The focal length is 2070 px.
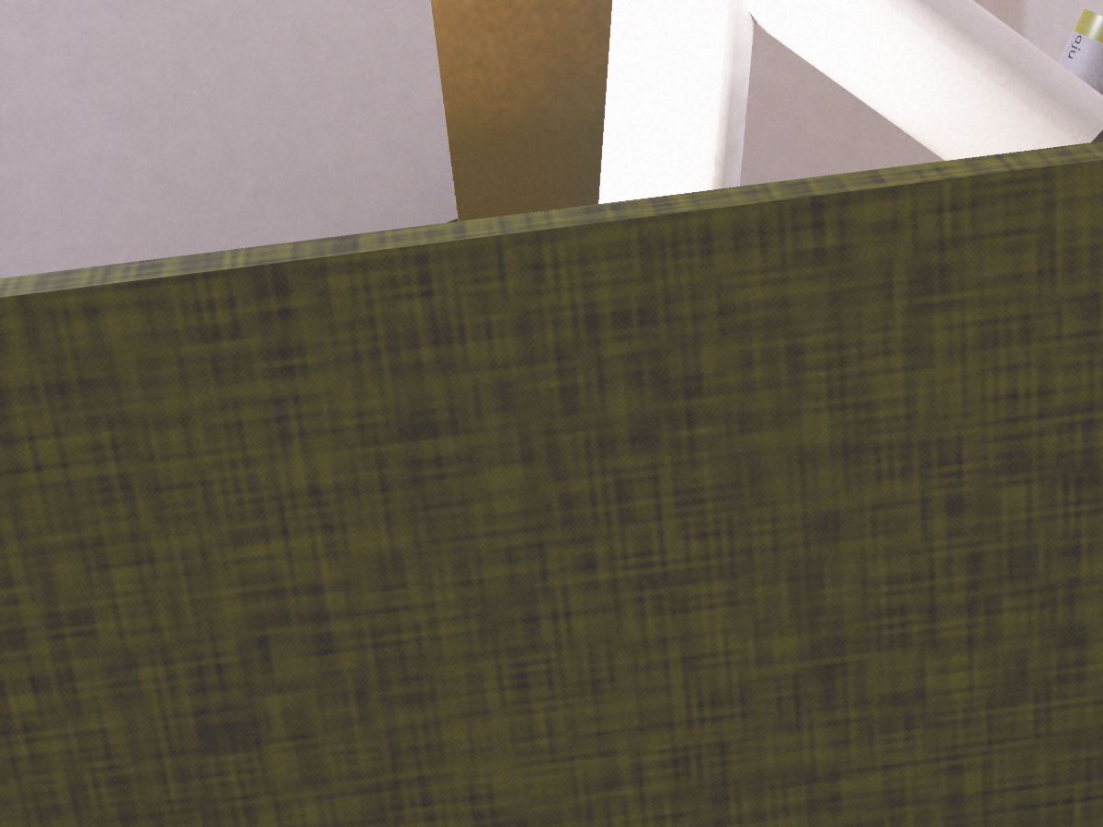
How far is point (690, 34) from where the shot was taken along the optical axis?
1070mm

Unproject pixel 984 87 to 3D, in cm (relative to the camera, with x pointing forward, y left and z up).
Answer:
(107.2, -22.4, 16.9)

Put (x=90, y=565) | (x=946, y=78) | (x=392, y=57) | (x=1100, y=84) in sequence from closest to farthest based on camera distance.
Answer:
(x=90, y=565) → (x=946, y=78) → (x=1100, y=84) → (x=392, y=57)

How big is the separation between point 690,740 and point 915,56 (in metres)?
0.439

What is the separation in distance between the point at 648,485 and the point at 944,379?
112mm

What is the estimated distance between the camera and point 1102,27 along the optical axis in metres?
1.296

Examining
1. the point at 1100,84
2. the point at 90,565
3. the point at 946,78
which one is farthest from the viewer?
the point at 1100,84

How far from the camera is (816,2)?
3.490ft

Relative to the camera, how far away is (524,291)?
0.708 m

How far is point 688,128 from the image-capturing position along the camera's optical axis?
108.5 centimetres

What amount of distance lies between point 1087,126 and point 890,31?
0.382ft

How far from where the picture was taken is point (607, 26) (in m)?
2.594

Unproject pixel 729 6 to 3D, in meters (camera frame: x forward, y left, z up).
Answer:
(1.073, -0.092, 0.211)

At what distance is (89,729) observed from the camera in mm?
761

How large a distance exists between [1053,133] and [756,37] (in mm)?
3191

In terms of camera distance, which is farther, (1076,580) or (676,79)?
(676,79)

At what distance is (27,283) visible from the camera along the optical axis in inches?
27.67

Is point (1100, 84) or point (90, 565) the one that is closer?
point (90, 565)

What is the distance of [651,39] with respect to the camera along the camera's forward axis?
3.530ft

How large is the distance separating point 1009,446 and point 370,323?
235mm

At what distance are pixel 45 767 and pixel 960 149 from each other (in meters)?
0.585

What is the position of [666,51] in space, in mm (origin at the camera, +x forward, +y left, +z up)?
(1074, -60, 188)

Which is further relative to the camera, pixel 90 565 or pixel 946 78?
pixel 946 78
